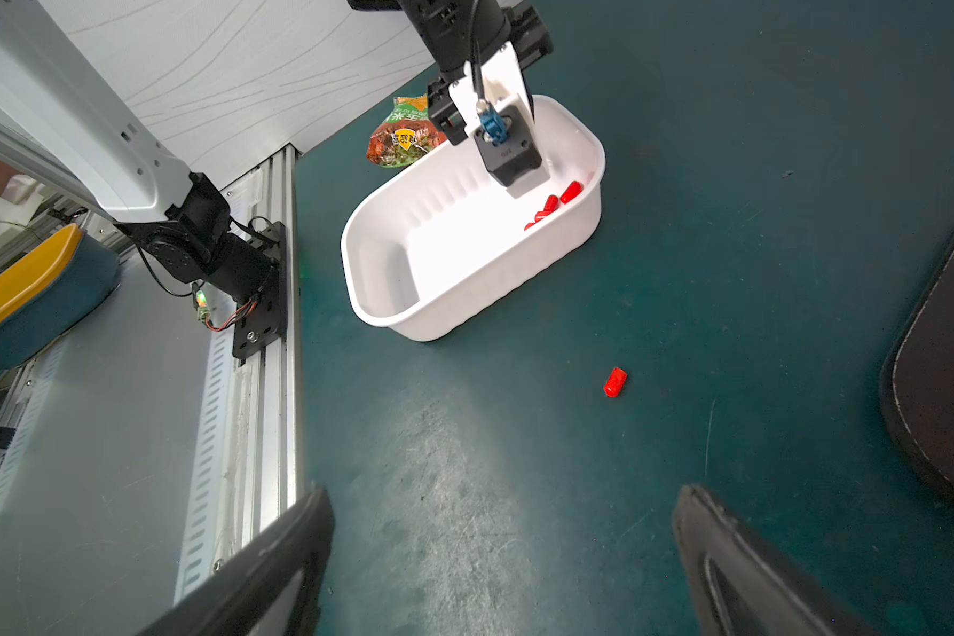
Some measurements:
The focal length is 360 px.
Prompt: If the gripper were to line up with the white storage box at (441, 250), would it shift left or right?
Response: Hmm, left.

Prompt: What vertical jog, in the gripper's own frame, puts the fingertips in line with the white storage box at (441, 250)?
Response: The gripper should go 3.9 cm down.

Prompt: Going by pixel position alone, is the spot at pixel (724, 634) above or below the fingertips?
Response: In the photo, the spot at pixel (724, 634) is below the fingertips.

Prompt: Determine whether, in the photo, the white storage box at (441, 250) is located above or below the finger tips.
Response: In the photo, the white storage box at (441, 250) is above the finger tips.

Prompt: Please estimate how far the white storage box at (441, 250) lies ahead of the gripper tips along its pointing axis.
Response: Still 33.0 cm.

